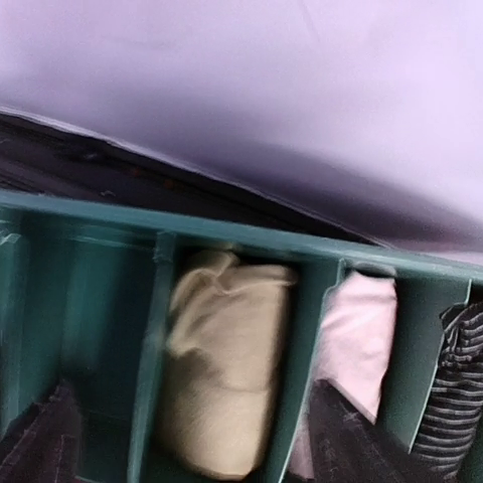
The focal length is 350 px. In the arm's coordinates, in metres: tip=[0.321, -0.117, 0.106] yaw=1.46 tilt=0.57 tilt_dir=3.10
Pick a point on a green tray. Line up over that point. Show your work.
Green tray: at (23, 291)
Spot straight below the gripper: (198, 375)
Offset right in the picture ≈ -0.070 m
Offset up in the picture ≈ 0.036 m
Picture right, in the arm's axes = (cos(yaw), sin(yaw)) = (cos(1.46), sin(1.46)) = (0.111, 0.994)
Picture up, in the arm's axes = (-sin(yaw), cos(yaw)) = (-0.994, 0.111)
Move = offset right × picture right + offset up × picture up = -0.070 × (0.111, 0.994) + 0.036 × (-0.994, 0.111) = (-0.044, -0.066) m
New position = tip + move = (0.321, -0.117) + (-0.044, -0.066) = (0.277, -0.183) m
Distance to move = √((-0.044)² + (-0.066)²) = 0.079 m
Lined up already (within 0.02 m)? 0.079 ≥ 0.02, so no
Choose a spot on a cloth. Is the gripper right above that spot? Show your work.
Cloth: at (479, 329)
Spot straight below the gripper: (198, 375)
Offset right in the picture ≈ 0.118 m
Offset up in the picture ≈ 0.016 m
Picture right, in the arm's axes = (cos(yaw), sin(yaw)) = (cos(1.46), sin(1.46)) = (0.111, 0.994)
Picture up, in the arm's axes = (-sin(yaw), cos(yaw)) = (-0.994, 0.111)
Move = offset right × picture right + offset up × picture up = 0.118 × (0.111, 0.994) + 0.016 × (-0.994, 0.111) = (-0.003, 0.119) m
New position = tip + move = (0.321, -0.117) + (-0.003, 0.119) = (0.318, 0.002) m
Distance to move = √((-0.003)² + 0.119²) = 0.119 m
Lined up (within 0.02 m)? 0.119 ≥ 0.02, so no
